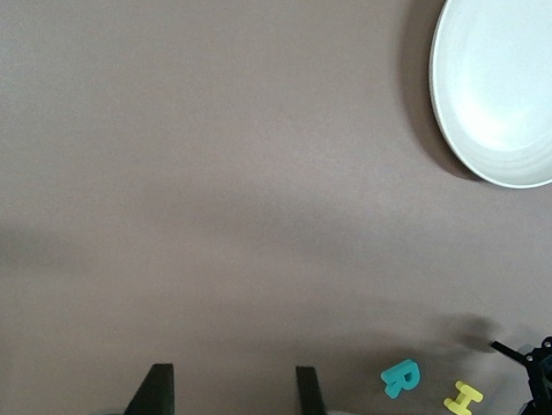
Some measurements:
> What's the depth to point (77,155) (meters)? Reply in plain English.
Maybe 0.296 meters.
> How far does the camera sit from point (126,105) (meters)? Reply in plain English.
Depth: 0.302 meters.
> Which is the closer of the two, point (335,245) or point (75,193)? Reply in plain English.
That would be point (75,193).
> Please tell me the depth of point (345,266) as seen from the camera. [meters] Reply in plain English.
That's 0.372 meters.
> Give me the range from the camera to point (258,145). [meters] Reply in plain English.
0.334 meters from the camera.
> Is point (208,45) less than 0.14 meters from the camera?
No
